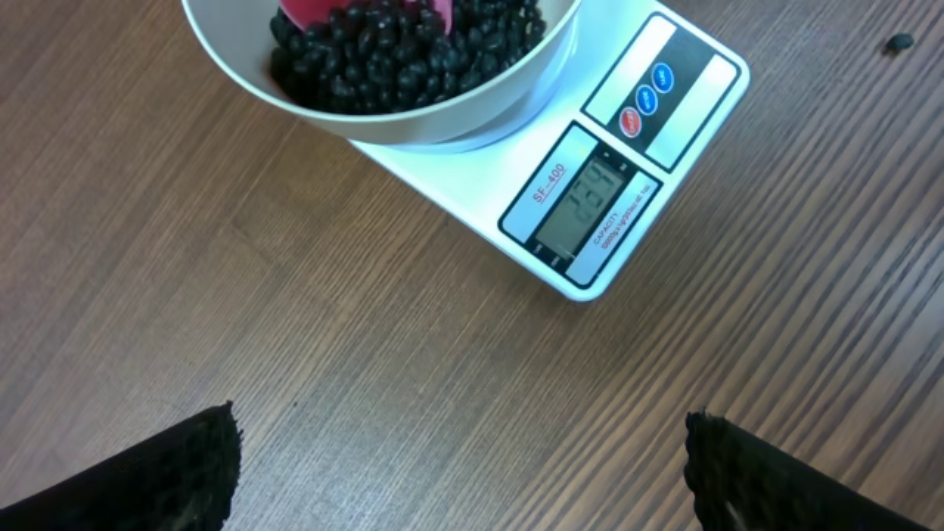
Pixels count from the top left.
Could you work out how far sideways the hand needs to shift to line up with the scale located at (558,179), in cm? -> 4.3 cm to the right.
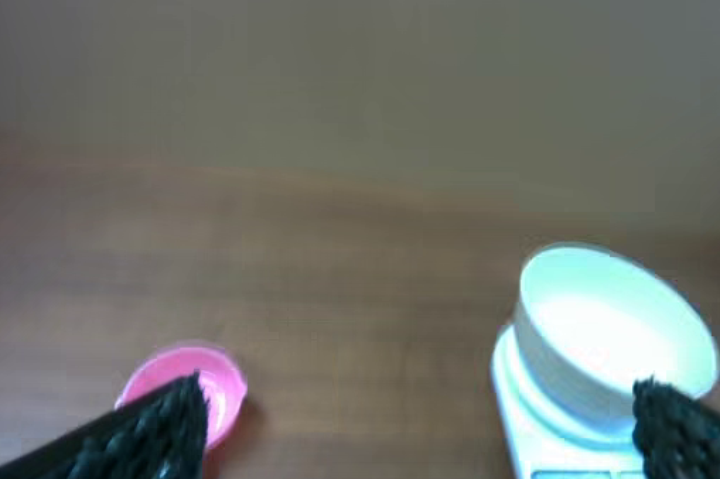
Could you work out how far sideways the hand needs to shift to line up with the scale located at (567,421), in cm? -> 10.9 cm to the right.
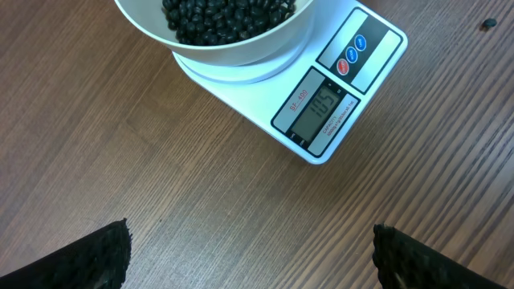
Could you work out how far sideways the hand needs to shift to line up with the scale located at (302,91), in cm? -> 4.1 cm to the right.
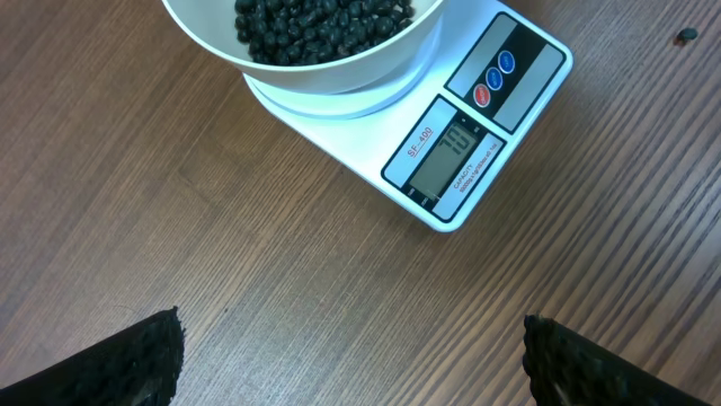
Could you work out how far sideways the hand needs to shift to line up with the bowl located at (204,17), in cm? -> 8.8 cm to the left.
